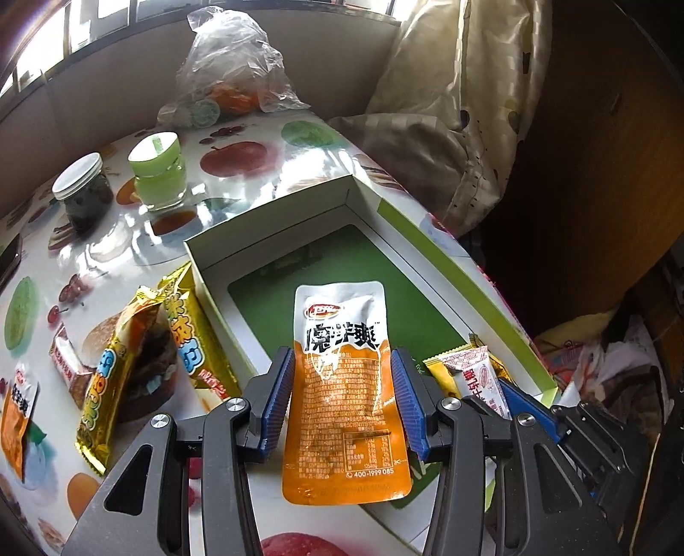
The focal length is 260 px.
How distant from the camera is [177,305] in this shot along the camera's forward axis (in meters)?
0.141

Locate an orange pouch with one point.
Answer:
(17,419)

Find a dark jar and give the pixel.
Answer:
[86,193]

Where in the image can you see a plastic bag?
(235, 64)

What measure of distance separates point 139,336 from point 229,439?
4.73 inches

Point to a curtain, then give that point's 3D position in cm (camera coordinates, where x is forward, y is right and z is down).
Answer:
[462, 107], at (38.1, 23.7, -34.8)

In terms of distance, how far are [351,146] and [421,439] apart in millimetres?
337

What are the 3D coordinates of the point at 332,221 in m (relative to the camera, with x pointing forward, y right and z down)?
(0.224, -0.006, -0.057)

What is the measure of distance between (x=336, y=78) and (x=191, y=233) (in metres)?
0.514

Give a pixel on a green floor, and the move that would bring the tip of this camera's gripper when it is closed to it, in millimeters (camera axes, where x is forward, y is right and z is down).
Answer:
(342, 261), offset (72, 2, -55)

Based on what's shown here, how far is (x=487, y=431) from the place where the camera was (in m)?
0.062

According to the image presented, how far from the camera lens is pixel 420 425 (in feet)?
0.231

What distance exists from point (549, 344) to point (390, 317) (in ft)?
2.595

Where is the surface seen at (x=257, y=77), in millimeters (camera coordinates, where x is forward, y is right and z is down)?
(257, -111, -282)

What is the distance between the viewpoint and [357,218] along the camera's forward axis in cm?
23.0

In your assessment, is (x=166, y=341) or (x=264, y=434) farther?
(x=166, y=341)

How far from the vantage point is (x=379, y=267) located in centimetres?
20.6

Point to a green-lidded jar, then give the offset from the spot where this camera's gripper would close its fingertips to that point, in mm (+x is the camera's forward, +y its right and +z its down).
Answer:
[160,171], offset (47, -159, -138)

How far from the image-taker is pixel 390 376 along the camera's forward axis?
119 mm

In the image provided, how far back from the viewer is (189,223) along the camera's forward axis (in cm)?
20.5

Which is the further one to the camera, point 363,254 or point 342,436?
point 363,254

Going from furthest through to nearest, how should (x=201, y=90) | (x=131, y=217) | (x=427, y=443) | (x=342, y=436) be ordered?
(x=201, y=90) > (x=131, y=217) > (x=342, y=436) > (x=427, y=443)

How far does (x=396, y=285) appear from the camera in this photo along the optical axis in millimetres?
199
